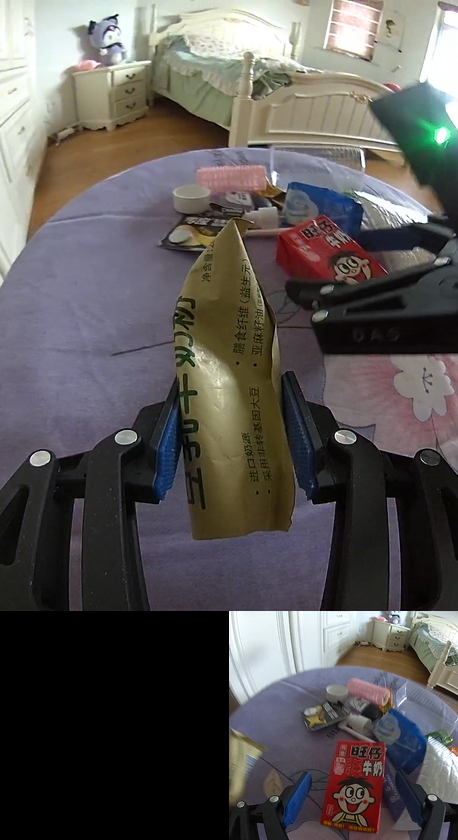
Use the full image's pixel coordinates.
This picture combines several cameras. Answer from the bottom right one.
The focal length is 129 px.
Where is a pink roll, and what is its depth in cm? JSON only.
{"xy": [366, 692], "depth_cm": 18.9}
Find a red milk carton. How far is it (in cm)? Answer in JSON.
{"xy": [356, 784], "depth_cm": 10.3}
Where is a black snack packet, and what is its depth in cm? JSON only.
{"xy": [325, 717], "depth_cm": 17.0}
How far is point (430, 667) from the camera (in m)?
1.102
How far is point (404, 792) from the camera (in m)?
0.090
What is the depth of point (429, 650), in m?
1.108
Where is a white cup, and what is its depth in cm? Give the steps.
Pixel: (336, 693)
Endpoints: (326, 694), (349, 693)
Apparent size = √((349 − 326)² + (694 − 693)²) = 23 px
Real size ≈ 3.6 cm
Depth = focal length × real size / apparent size = 129 × 3.6 / 23 = 20.2 cm
